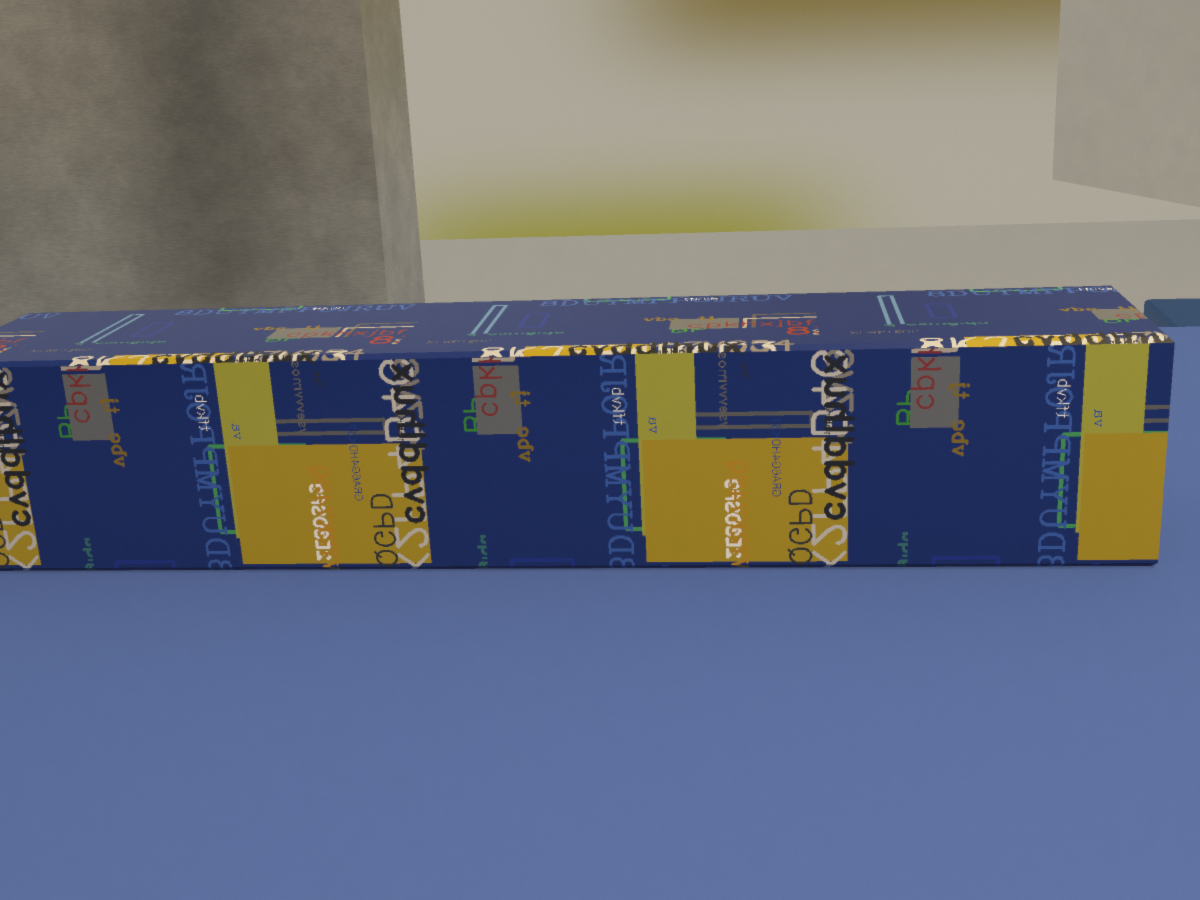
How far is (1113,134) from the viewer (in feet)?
15.40

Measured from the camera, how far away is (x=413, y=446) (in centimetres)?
23.3

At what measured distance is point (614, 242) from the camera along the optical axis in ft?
13.98

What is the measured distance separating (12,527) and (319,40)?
69.41 inches

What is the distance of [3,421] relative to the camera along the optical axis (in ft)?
0.79

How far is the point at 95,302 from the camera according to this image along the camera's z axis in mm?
2053

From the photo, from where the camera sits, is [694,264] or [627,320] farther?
[694,264]

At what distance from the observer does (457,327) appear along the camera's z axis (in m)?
0.24

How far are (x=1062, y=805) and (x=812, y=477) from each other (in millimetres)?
75

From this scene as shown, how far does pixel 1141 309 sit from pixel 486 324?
10.330ft

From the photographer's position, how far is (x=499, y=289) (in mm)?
3686

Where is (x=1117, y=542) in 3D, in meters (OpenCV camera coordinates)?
(0.081, 0.014, 0.226)

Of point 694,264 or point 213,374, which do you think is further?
point 694,264

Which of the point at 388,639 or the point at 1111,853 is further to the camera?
the point at 388,639

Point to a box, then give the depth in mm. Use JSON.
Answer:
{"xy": [589, 433], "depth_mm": 230}

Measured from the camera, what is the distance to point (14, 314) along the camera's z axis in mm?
2074

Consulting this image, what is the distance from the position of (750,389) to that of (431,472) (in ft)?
0.17

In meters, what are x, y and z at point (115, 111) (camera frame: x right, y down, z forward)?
(-0.655, -0.457, 1.963)
